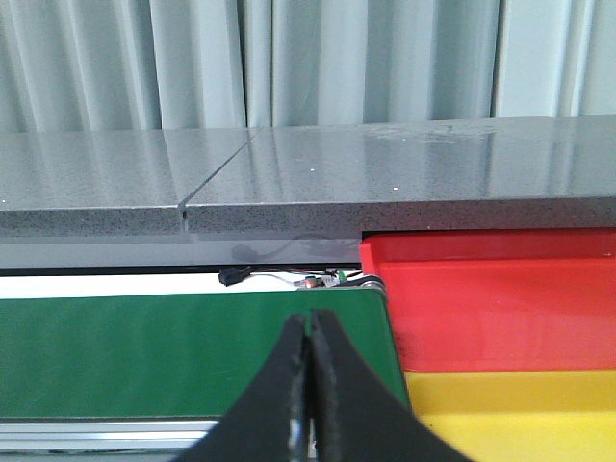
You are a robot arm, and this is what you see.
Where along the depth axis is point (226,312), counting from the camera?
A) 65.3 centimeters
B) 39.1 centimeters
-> B
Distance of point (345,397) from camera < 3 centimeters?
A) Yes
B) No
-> B
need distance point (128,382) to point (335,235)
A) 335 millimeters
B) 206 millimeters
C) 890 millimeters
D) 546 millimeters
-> A
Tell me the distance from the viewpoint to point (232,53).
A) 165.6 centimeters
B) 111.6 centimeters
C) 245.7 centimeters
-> B
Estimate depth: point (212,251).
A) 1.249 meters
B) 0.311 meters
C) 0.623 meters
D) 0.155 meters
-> C
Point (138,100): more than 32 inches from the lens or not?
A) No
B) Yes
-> B
